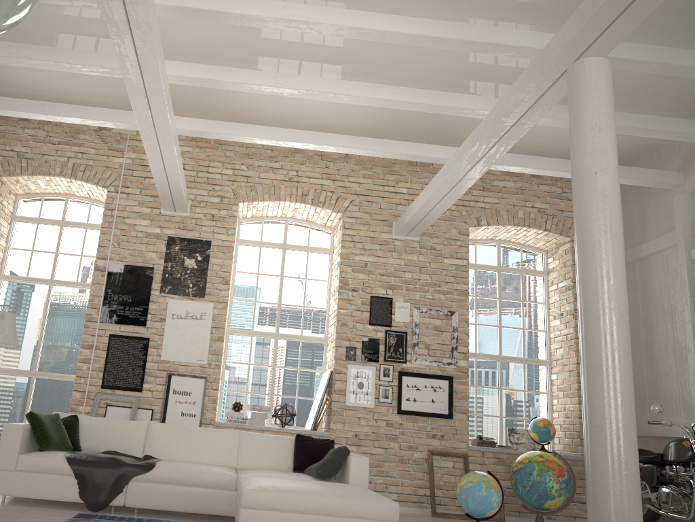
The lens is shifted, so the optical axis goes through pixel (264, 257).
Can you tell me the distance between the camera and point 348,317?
791 cm

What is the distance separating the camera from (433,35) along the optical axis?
5.04 meters

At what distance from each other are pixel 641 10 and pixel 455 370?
508cm

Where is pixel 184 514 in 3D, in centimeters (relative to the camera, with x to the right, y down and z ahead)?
(-73, 237, 558)

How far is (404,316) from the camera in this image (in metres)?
7.95

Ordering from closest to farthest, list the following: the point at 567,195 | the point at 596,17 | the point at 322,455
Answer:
1. the point at 596,17
2. the point at 322,455
3. the point at 567,195

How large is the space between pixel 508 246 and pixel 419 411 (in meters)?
3.05

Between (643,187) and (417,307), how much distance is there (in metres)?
3.42

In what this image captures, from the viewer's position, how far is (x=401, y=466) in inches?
294

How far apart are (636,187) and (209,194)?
5789mm

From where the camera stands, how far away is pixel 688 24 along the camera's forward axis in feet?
18.4

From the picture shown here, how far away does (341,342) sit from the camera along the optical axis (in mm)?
7817

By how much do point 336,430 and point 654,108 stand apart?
532 centimetres

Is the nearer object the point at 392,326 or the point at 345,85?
the point at 345,85

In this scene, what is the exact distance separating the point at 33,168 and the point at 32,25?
2.18 m

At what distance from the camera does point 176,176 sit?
6.91 meters

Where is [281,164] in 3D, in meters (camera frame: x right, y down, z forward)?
(0.24, -1.29, 8.42)

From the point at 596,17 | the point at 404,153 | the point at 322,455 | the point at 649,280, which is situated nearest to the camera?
the point at 596,17

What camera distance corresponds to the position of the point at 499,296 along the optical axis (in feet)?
28.9

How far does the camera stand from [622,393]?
3030mm

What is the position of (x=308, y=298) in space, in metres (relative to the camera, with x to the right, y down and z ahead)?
(0.64, 0.57, 8.66)

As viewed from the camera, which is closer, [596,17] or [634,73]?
[596,17]

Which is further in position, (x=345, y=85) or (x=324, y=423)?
(x=324, y=423)
